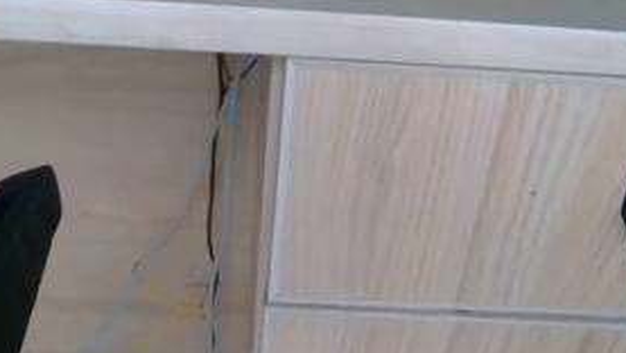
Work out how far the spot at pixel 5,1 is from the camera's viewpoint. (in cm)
That's 25.4 cm.
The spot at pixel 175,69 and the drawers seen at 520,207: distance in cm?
Best guess: 54.4 cm.
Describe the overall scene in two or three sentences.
The photo shows the front of a light wood-grain desk with drawers on the right. Several thin cables hang down from under the desktop beside the drawers. Part of a dark object sticks into view at the left edge.
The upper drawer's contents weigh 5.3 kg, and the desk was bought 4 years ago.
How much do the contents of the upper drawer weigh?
5.3 kg
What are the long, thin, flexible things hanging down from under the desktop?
Cables
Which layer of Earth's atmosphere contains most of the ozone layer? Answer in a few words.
The stratosphere
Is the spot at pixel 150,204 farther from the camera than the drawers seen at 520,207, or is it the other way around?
The spot at pixel 150,204 lies farther out.
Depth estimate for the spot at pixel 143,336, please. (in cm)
Roughly 100.9 cm from the viewpoint.
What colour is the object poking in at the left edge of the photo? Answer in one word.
Black
